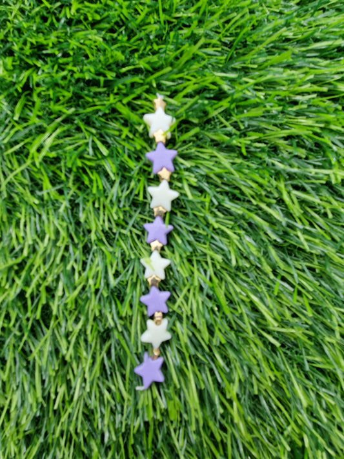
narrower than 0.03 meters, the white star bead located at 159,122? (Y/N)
Y.

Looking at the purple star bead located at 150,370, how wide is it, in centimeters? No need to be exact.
1 centimeter.

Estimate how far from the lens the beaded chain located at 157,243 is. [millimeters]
177 millimeters.

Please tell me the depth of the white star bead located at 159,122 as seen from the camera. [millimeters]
178 millimeters.

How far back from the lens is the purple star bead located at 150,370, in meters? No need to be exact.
0.17 meters.

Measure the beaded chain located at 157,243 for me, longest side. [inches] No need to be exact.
4 inches.

